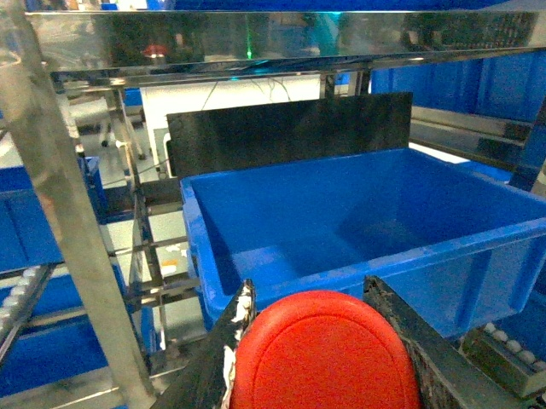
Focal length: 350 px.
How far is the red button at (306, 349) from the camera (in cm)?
7.1
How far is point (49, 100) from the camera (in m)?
0.245
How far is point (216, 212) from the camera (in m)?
0.614
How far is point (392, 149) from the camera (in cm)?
69.5
